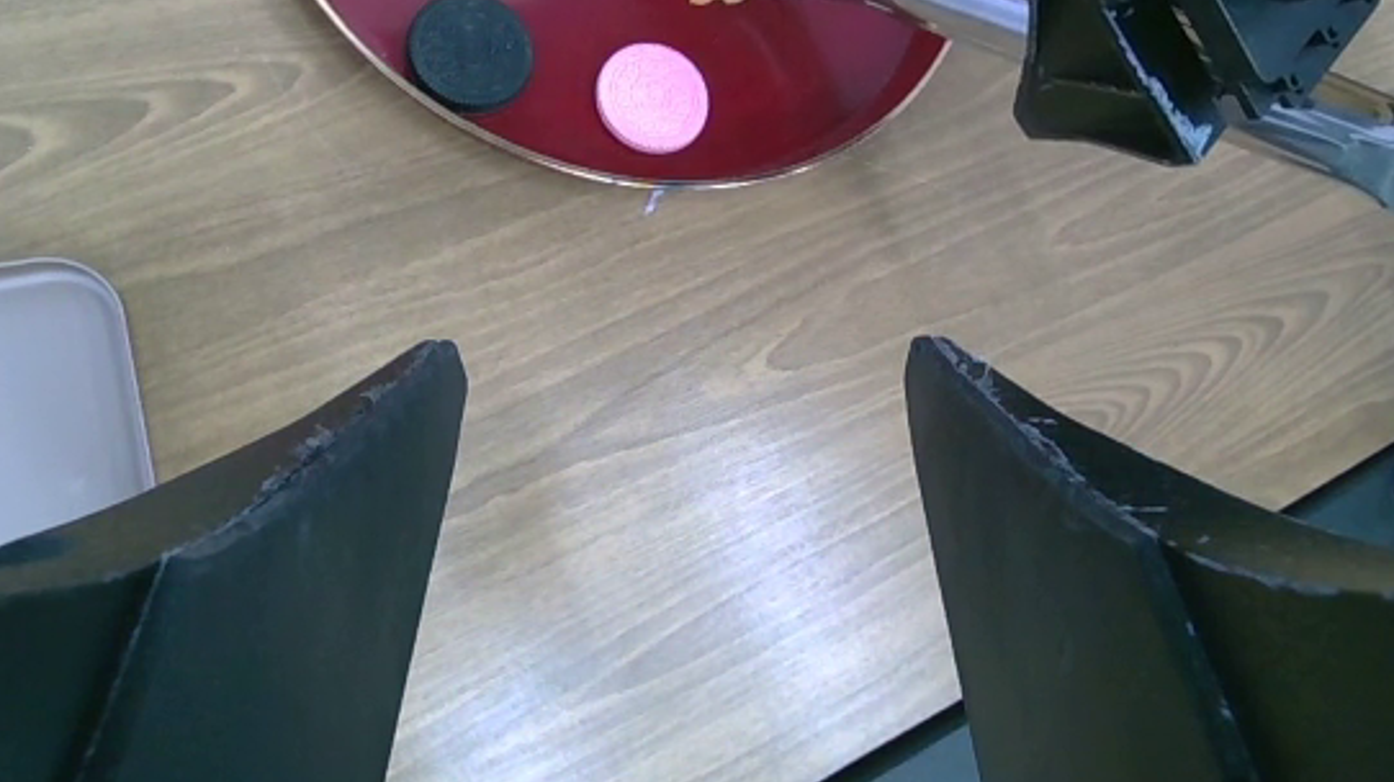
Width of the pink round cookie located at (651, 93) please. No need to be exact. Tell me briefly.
4 cm or so.
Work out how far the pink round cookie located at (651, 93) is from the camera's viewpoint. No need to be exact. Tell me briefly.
Approximately 39 cm.
